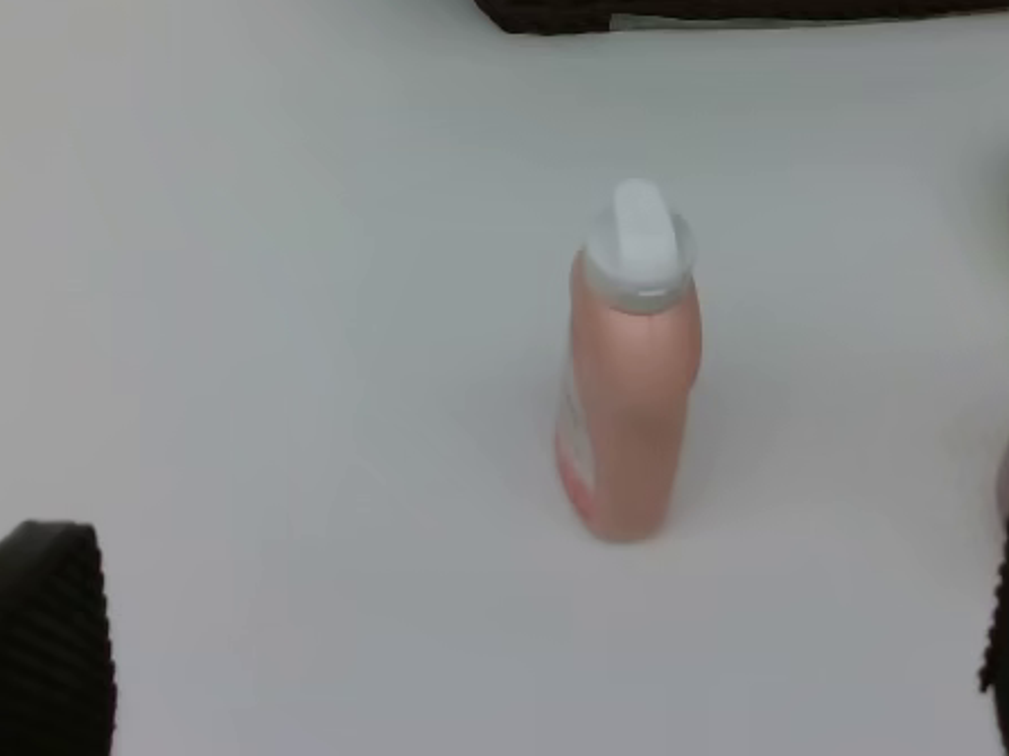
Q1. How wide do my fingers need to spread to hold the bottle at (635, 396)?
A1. 1.4 in

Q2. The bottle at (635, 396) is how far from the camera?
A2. 13.6 in

